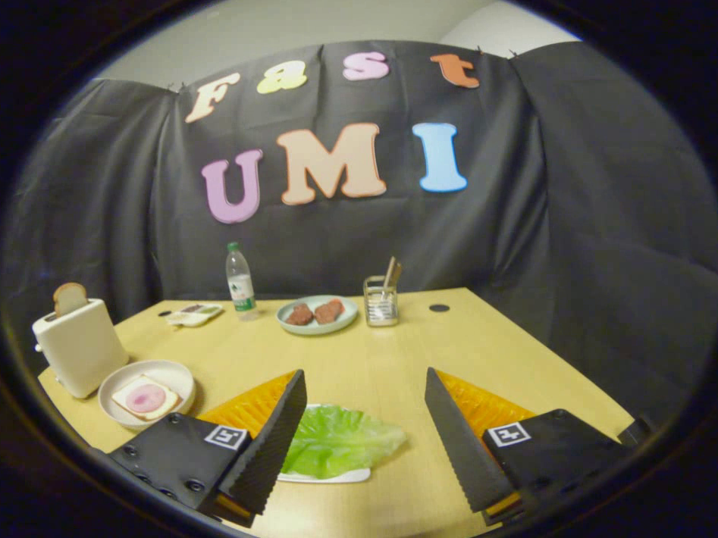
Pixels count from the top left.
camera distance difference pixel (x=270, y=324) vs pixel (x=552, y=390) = 380 millimeters.
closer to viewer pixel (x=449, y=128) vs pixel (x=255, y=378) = Pixel (x=255, y=378).
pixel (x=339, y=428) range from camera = 229 millimeters.
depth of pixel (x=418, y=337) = 496 millimeters.
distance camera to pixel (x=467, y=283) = 817 millimeters.
